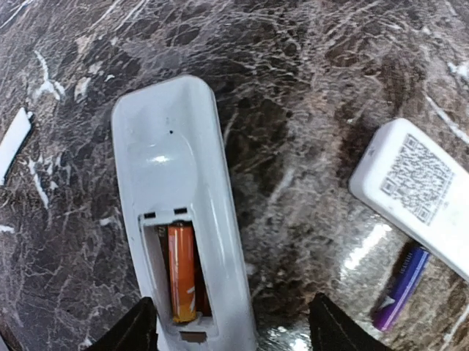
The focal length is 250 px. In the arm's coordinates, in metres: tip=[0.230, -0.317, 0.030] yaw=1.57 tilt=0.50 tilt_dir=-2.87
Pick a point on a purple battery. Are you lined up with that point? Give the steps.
Purple battery: at (407, 279)
Going straight down, the gripper lands at: (234, 309)
Offset right in the image ~ 0.079 m
Offset up in the image ~ 0.006 m
Image right, in the arm's axes = (cos(yaw), sin(yaw)) = (cos(1.57), sin(1.57)) = (0.001, 1.000)
Image up, in the arm's axes = (-sin(yaw), cos(yaw)) = (-1.000, 0.001)
Move = offset right * image right + offset up * image up = 0.079 * (0.001, 1.000) + 0.006 * (-1.000, 0.001) = (-0.006, 0.079) m
New position = tip + move = (0.230, -0.317) + (-0.006, 0.079) = (0.224, -0.238) m
Distance to move = sqrt((-0.006)**2 + 0.079**2) = 0.079 m
Lined up (within 0.02 m)? 0.079 >= 0.02, so no
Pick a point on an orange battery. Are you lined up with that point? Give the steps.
Orange battery: at (179, 232)
Going straight down, the gripper lands at: (234, 309)
Offset right in the image ~ -0.019 m
Offset up in the image ~ 0.033 m
Image right, in the arm's axes = (cos(yaw), sin(yaw)) = (cos(1.57), sin(1.57)) = (0.001, 1.000)
Image up, in the arm's axes = (-sin(yaw), cos(yaw)) = (-1.000, 0.001)
Move = offset right * image right + offset up * image up = -0.019 * (0.001, 1.000) + 0.033 * (-1.000, 0.001) = (-0.033, -0.019) m
New position = tip + move = (0.230, -0.317) + (-0.033, -0.019) = (0.197, -0.336) m
Distance to move = sqrt((-0.033)**2 + (-0.019)**2) = 0.038 m
Lined up (within 0.02 m)? 0.038 >= 0.02, so no
